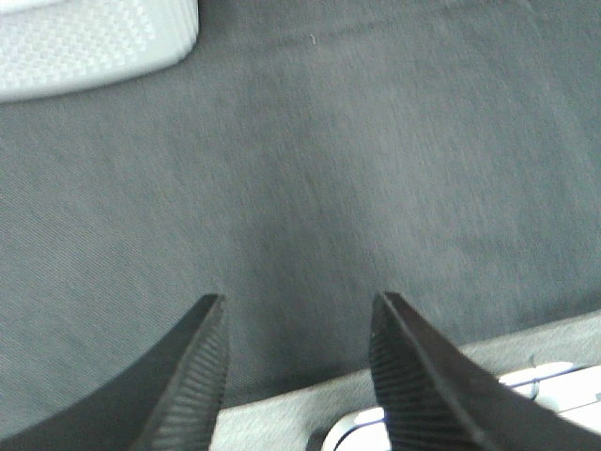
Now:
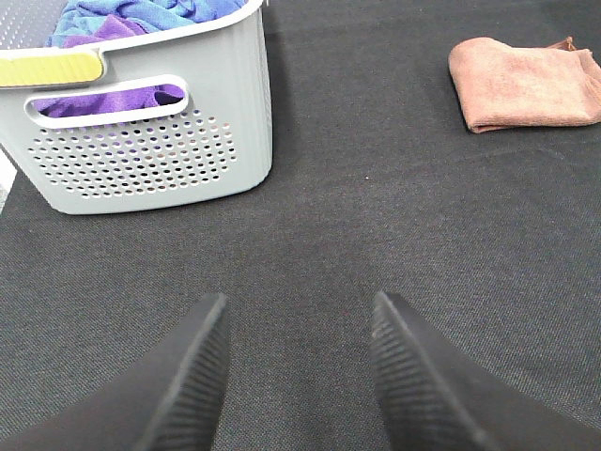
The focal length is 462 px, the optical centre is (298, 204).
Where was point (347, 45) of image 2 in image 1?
out of view
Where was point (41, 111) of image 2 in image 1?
out of view
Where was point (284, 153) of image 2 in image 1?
[212, 4]
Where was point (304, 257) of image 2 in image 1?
[247, 144]
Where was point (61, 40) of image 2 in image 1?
out of view
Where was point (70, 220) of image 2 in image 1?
out of view
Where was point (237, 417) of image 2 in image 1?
hidden
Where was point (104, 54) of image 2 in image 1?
out of view
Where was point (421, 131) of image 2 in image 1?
out of view
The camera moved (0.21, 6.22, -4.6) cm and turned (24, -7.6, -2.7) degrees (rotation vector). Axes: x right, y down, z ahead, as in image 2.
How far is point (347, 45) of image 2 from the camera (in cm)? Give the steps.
In image 1: out of view, so can't triangulate
Estimated depth ≈ 63.9 cm
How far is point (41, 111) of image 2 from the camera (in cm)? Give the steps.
In image 1: out of view, so can't triangulate
Estimated depth ≈ 36.9 cm
